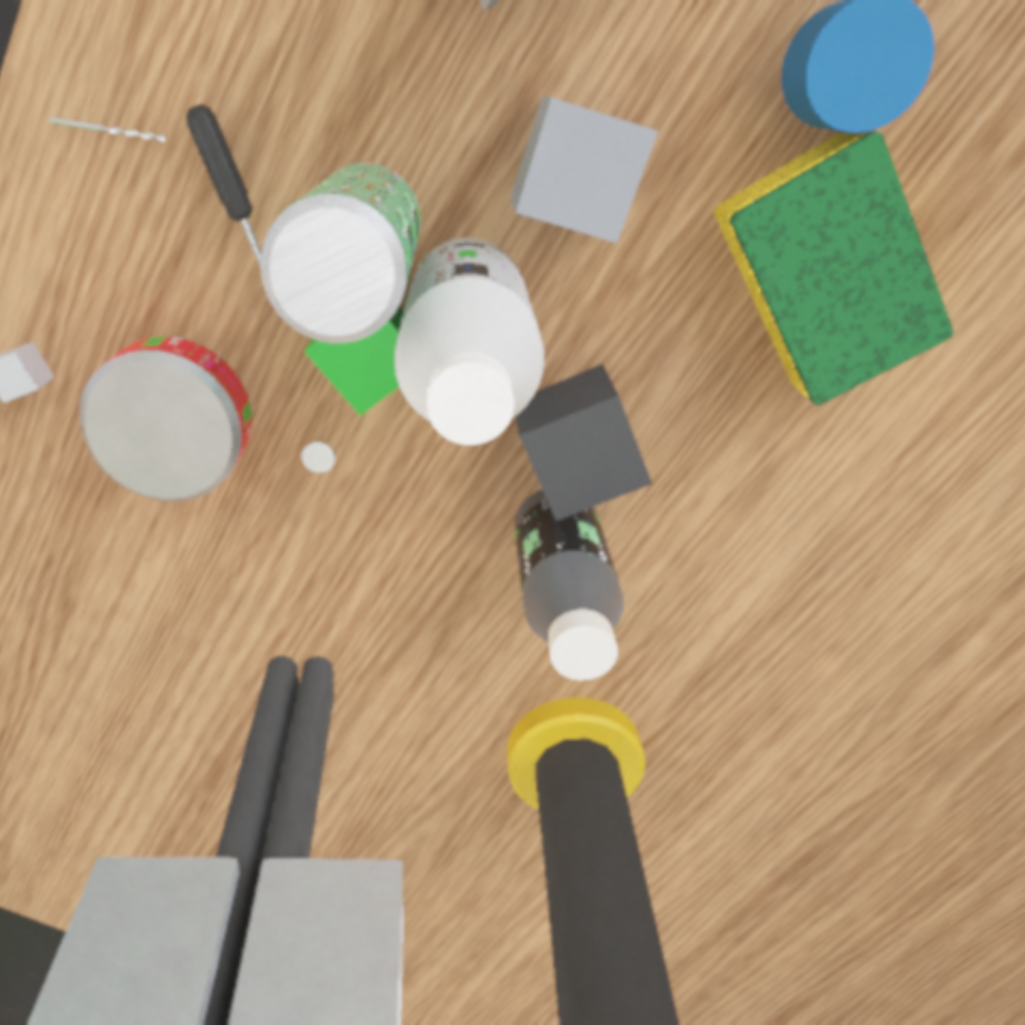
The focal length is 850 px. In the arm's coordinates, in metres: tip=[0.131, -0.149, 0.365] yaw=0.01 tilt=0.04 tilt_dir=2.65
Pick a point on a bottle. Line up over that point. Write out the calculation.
Bottle: pixel (468, 340)
Where the gripper would land: (415, 250)
Error right in the image ≈ 0.027 m
Error up in the image ≈ -0.006 m
Image right, in the arm's axes = (cos(yaw), sin(yaw)) = (cos(0.01), sin(0.01)) = (1.000, 0.010)
Image up, in the arm's axes = (-sin(yaw), cos(yaw)) = (-0.010, 1.000)
Move = error right · image right + error up · image up = 0.027 · (1.000, 0.010) + (-0.006) · (-0.010, 1.000) = (0.027, -0.006) m
Target = tip + move = (0.131, -0.149) + (0.027, -0.006) = (0.158, -0.155) m
Length of the move = √(0.027² + (-0.006)²) = 0.028 m
Lined up already (within 0.02 m)? 0.028 ≥ 0.02, so no
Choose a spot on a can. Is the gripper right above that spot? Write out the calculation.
Can: pixel (342, 255)
Where the gripper would land: (415, 250)
Error right in the image ≈ -0.019 m
Error up in the image ≈ 0.021 m
Image right, in the arm's axes = (cos(yaw), sin(yaw)) = (cos(0.01), sin(0.01)) = (1.000, 0.010)
Image up, in the arm's axes = (-sin(yaw), cos(yaw)) = (-0.010, 1.000)
Move = error right · image right + error up · image up = -0.019 · (1.000, 0.010) + 0.021 · (-0.010, 1.000) = (-0.019, 0.021) m
Target = tip + move = (0.131, -0.149) + (-0.019, 0.021) = (0.112, -0.128) m
Length of the move = √((-0.019)² + 0.021²) = 0.028 m
Lined up (within 0.02 m)? 0.028 ≥ 0.02, so no
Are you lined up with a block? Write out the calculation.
Block: pixel (361, 364)
Where the gripper would land: (415, 250)
Error right in the image ≈ -0.023 m
Error up in the image ≈ -0.047 m
Image right, in the arm's axes = (cos(yaw), sin(yaw)) = (cos(0.01), sin(0.01)) = (1.000, 0.010)
Image up, in the arm's axes = (-sin(yaw), cos(yaw)) = (-0.010, 1.000)
Move = error right · image right + error up · image up = -0.023 · (1.000, 0.010) + (-0.047) · (-0.010, 1.000) = (-0.023, -0.047) m
Target = tip + move = (0.131, -0.149) + (-0.023, -0.047) = (0.108, -0.196) m
Length of the move = √((-0.023)² + (-0.047)²) = 0.052 m
Lined up (within 0.02 m)? 0.052 ≥ 0.02, so no
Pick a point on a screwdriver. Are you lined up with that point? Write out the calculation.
Screwdriver: pixel (221, 167)
Where the gripper would land: (415, 250)
Error right in the image ≈ -0.092 m
Error up in the image ≈ 0.039 m
Image right, in the arm's axes = (cos(yaw), sin(yaw)) = (cos(0.01), sin(0.01)) = (1.000, 0.010)
Image up, in the arm's axes = (-sin(yaw), cos(yaw)) = (-0.010, 1.000)
Move = error right · image right + error up · image up = -0.092 · (1.000, 0.010) + 0.039 · (-0.010, 1.000) = (-0.092, 0.038) m
Target = tip + move = (0.131, -0.149) + (-0.092, 0.038) = (0.039, -0.111) m
Length of the move = √((-0.092)² + 0.038²) = 0.100 m
Lined up (within 0.02 m)? 0.100 ≥ 0.02, so no
